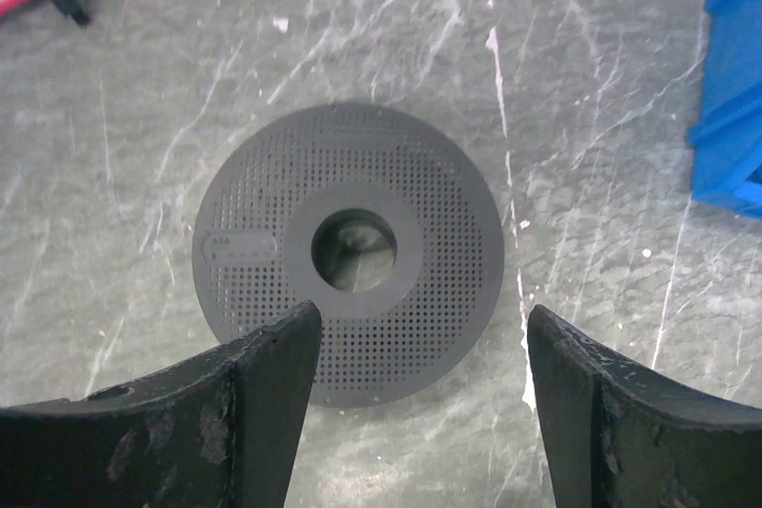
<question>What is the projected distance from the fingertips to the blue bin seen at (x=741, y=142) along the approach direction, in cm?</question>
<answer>~20.6 cm</answer>
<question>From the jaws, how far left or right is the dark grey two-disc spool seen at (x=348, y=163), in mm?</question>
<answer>57 mm to the left</answer>
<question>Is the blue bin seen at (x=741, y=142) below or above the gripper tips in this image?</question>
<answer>above</answer>
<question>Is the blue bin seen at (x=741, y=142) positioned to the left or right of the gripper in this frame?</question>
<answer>right</answer>
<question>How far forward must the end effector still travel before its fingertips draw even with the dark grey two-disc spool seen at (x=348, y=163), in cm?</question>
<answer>~15.7 cm</answer>
